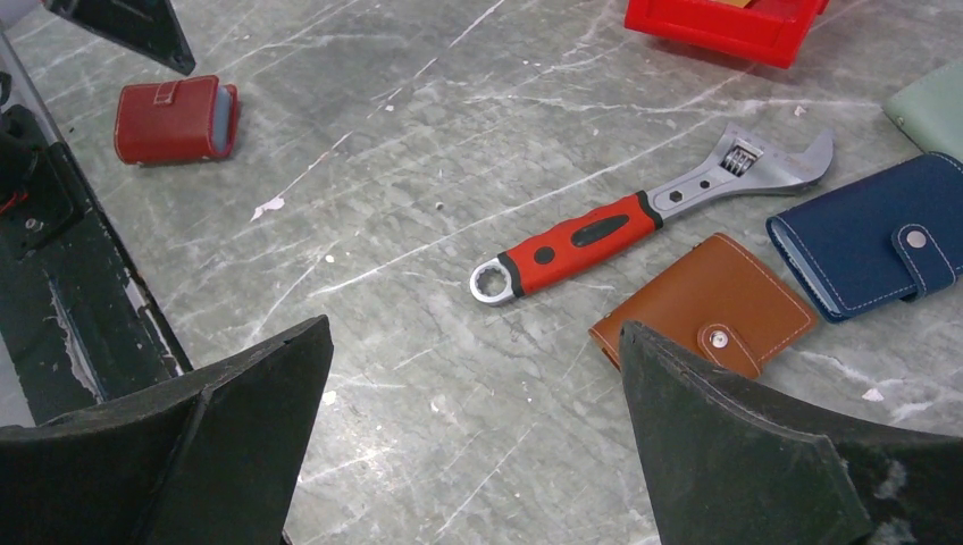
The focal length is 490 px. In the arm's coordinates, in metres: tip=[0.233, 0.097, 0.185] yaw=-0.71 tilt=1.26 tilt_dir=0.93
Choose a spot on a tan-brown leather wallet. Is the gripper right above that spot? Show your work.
Tan-brown leather wallet: at (717, 303)
Where the gripper would land: (544, 403)
Gap right in the picture ≈ 0.107 m
Gap up in the picture ≈ 0.051 m
Picture right, in the arm's axes = (cos(yaw), sin(yaw)) = (cos(-0.71), sin(-0.71)) = (0.758, -0.652)
Picture up, in the arm's axes = (-sin(yaw), cos(yaw)) = (0.652, 0.758)
Move = gap right × picture right + gap up × picture up = 0.107 × (0.758, -0.652) + 0.051 × (0.652, 0.758) = (0.114, -0.031) m
Target = tip + move = (0.233, 0.097) + (0.114, -0.031) = (0.347, 0.066) m
Distance to move = √(0.114² + (-0.031)²) = 0.118 m
Lined up (within 0.02 m)? 0.118 ≥ 0.02, so no
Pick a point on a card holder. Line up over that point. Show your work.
Card holder: at (868, 241)
Where the gripper would land: (544, 403)
Gap right in the picture ≈ 0.193 m
Gap up in the picture ≈ 0.083 m
Picture right, in the arm's axes = (cos(yaw), sin(yaw)) = (cos(-0.71), sin(-0.71)) = (0.758, -0.652)
Picture up, in the arm's axes = (-sin(yaw), cos(yaw)) = (0.652, 0.758)
Move = gap right × picture right + gap up × picture up = 0.193 × (0.758, -0.652) + 0.083 × (0.652, 0.758) = (0.200, -0.063) m
Target = tip + move = (0.233, 0.097) + (0.200, -0.063) = (0.433, 0.034) m
Distance to move = √(0.200² + (-0.063)²) = 0.210 m
Lined up before moving (within 0.02 m)? 0.210 ≥ 0.02, so no
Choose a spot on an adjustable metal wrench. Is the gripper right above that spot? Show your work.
Adjustable metal wrench: at (747, 167)
Where the gripper would land: (544, 403)
Gap right in the picture ≈ 0.143 m
Gap up in the picture ≈ 0.147 m
Picture right, in the arm's axes = (cos(yaw), sin(yaw)) = (cos(-0.71), sin(-0.71)) = (0.758, -0.652)
Picture up, in the arm's axes = (-sin(yaw), cos(yaw)) = (0.652, 0.758)
Move = gap right × picture right + gap up × picture up = 0.143 × (0.758, -0.652) + 0.147 × (0.652, 0.758) = (0.204, 0.018) m
Target = tip + move = (0.233, 0.097) + (0.204, 0.018) = (0.437, 0.115) m
Distance to move = √(0.204² + 0.018²) = 0.205 m
Lined up (within 0.02 m)? 0.205 ≥ 0.02, so no
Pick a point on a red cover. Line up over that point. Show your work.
Red cover: at (165, 110)
Where the gripper would land: (544, 403)
Gap right in the picture ≈ -0.324 m
Gap up in the picture ≈ 0.256 m
Picture right, in the arm's axes = (cos(yaw), sin(yaw)) = (cos(-0.71), sin(-0.71)) = (0.758, -0.652)
Picture up, in the arm's axes = (-sin(yaw), cos(yaw)) = (0.652, 0.758)
Move = gap right × picture right + gap up × picture up = -0.324 × (0.758, -0.652) + 0.256 × (0.652, 0.758) = (-0.079, 0.405) m
Target = tip + move = (0.233, 0.097) + (-0.079, 0.405) = (0.154, 0.502) m
Distance to move = √((-0.079)² + 0.405²) = 0.413 m
Lined up before moving (within 0.02 m)? 0.413 ≥ 0.02, so no
